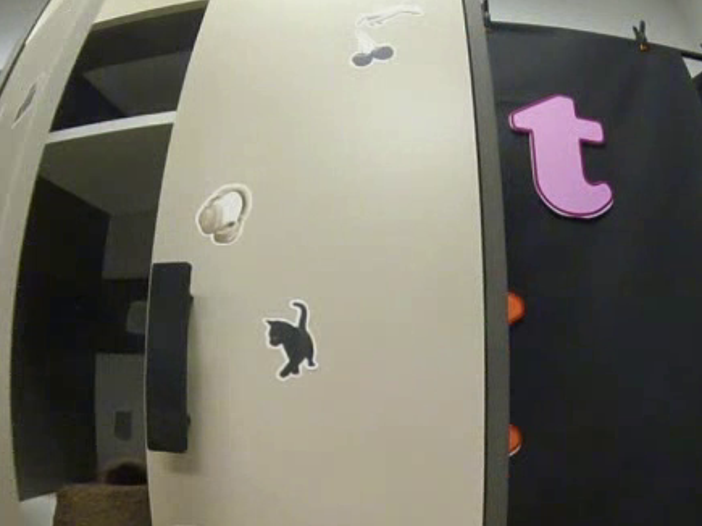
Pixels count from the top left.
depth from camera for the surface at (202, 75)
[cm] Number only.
44.1
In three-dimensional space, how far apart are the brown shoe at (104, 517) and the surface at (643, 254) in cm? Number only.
90.4
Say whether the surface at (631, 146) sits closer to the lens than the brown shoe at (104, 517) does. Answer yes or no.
no
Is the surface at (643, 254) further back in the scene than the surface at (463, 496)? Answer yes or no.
yes
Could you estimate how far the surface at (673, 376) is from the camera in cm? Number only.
72.9
